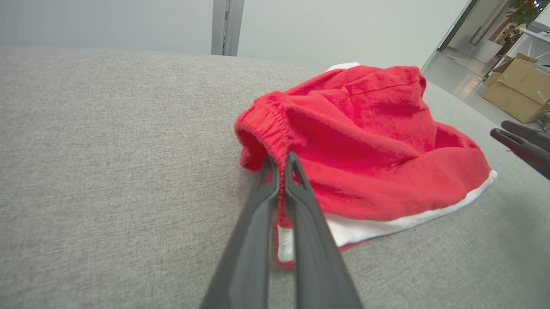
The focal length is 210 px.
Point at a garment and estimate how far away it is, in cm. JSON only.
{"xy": [396, 170], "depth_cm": 18.4}
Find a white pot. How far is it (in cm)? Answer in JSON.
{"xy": [487, 47], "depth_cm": 351.4}
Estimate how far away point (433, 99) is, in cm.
43.8
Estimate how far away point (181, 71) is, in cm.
24.1
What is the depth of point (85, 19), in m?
0.415
